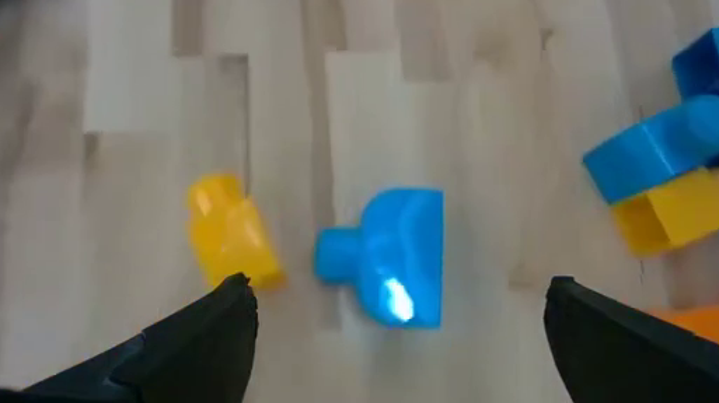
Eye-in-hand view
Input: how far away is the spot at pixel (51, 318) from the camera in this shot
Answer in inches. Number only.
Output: 9
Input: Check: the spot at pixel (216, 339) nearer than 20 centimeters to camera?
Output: yes
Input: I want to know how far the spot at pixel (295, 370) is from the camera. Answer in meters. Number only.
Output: 0.22
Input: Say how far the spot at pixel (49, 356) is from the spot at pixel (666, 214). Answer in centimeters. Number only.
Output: 31
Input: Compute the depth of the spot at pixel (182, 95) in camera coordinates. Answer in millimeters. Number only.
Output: 251
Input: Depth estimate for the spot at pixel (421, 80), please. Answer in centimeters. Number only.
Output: 26
